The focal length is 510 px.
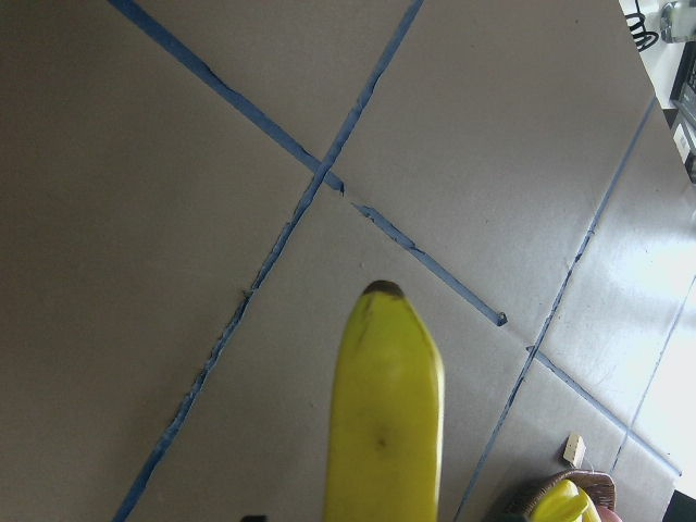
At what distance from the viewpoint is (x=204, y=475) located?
0.378m

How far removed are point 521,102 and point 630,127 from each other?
0.811ft

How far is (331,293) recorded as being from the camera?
41.8cm

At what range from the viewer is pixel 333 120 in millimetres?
385

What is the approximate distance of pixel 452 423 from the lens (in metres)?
0.556

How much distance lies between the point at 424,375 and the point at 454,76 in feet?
1.277

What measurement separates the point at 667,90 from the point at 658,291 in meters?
0.376

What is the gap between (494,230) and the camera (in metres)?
0.533

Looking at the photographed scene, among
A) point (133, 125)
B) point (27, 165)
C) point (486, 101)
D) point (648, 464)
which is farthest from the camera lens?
point (648, 464)

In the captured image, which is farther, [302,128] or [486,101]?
[486,101]

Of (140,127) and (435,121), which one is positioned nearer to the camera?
(140,127)

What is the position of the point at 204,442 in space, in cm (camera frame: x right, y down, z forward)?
(-10.6, 13.2, 37.3)

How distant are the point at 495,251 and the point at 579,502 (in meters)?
0.370

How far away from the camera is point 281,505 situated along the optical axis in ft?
1.411

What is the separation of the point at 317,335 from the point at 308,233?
0.087 m

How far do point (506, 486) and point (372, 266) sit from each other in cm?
40.2

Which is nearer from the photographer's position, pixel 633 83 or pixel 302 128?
pixel 302 128

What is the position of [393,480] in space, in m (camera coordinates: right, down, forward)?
(0.011, 0.055, 0.129)

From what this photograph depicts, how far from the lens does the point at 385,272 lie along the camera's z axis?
1.476ft

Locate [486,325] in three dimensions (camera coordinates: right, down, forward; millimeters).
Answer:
(153, 68, 559)

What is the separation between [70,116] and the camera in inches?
11.04

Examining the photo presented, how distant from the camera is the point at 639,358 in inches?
33.25

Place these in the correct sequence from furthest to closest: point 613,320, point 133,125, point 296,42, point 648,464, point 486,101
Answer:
point 648,464 → point 613,320 → point 486,101 → point 296,42 → point 133,125
